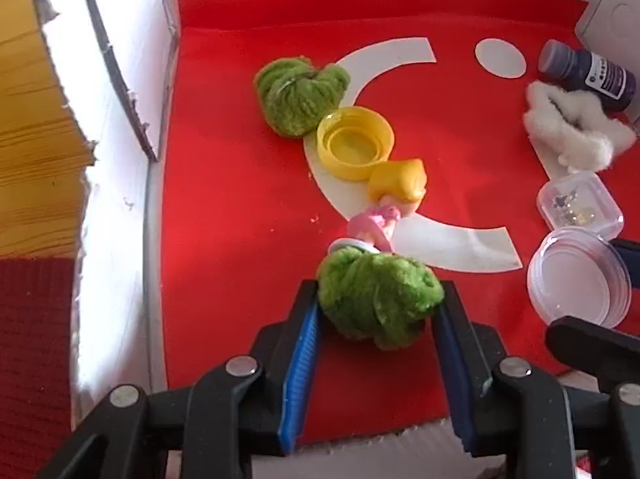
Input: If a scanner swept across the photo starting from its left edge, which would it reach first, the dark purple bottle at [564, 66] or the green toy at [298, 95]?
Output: the green toy
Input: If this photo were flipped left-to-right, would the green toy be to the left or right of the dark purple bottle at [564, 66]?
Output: right
